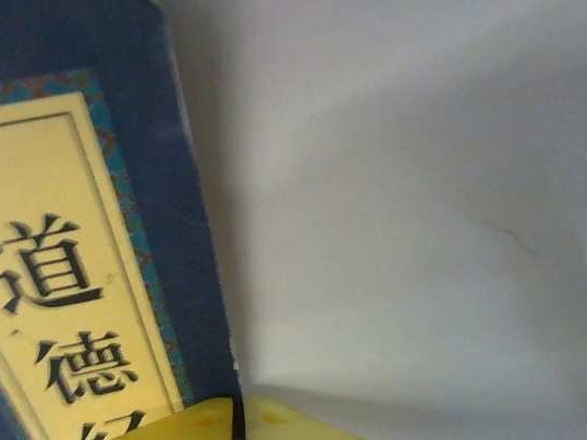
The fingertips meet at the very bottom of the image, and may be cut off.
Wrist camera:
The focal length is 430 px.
Relative to the jaws, the side-to-side position of the fanned book near (55, 323) is 1.2 inches left.
To line up on the fanned book near (55, 323), the camera view shows the gripper should go up.
